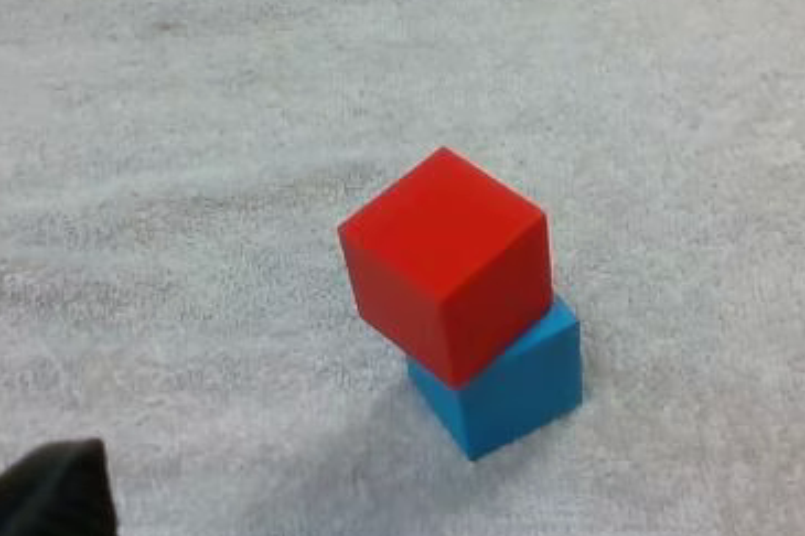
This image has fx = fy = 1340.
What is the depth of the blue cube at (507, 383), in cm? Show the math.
Actual size ≈ 4.4 cm
Opposite edges: (434, 412), (580, 356)
Apparent size = √((580 - 434)² + (412 - 356)²) = 156 px
Distance = focal length · actual size / apparent size = 1340 · 4.4 / 156 = 37.8 cm
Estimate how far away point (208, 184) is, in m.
0.46
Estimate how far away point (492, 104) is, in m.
0.48
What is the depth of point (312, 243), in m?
0.44
